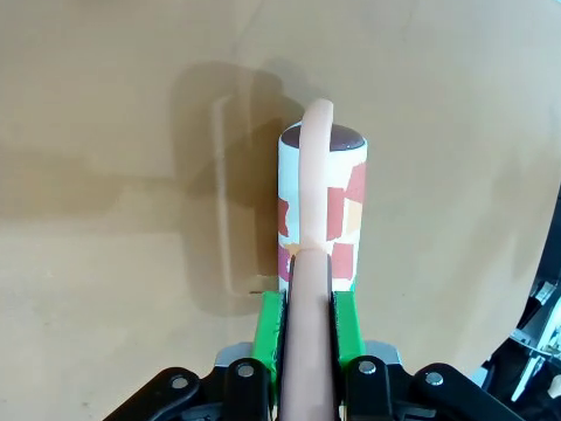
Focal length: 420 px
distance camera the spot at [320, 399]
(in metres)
0.102
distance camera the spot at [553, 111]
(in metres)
0.476
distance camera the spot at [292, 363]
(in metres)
0.114
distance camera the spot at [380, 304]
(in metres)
0.332
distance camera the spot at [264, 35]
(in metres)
0.185
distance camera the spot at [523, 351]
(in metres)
1.652
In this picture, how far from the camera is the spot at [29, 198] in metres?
0.144
